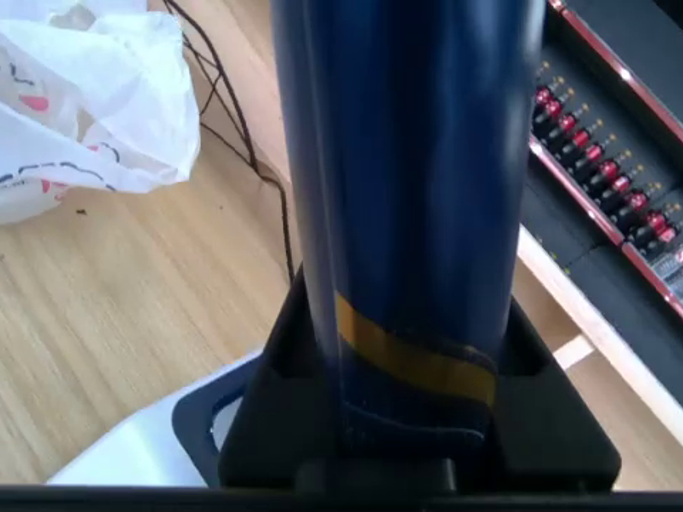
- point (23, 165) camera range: 19.5 cm
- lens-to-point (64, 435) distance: 19.0 cm
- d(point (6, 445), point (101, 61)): 17.6 cm
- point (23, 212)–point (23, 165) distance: 4.7 cm
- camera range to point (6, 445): 17.4 cm
